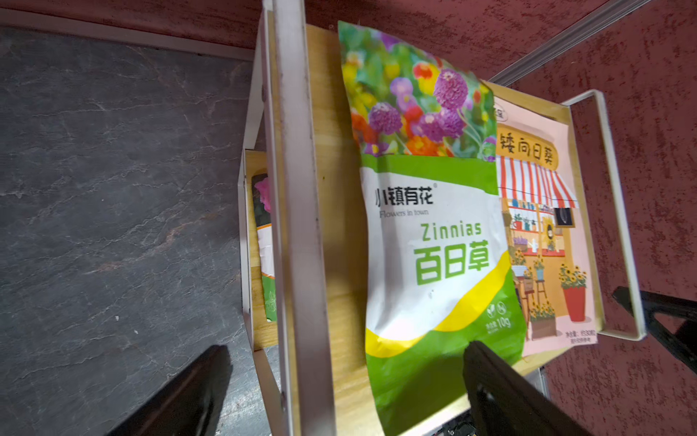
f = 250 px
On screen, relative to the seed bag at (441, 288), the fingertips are lower.
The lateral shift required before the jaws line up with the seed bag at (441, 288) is 1.9 inches right.
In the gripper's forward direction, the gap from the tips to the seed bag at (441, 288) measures 1.4 inches.
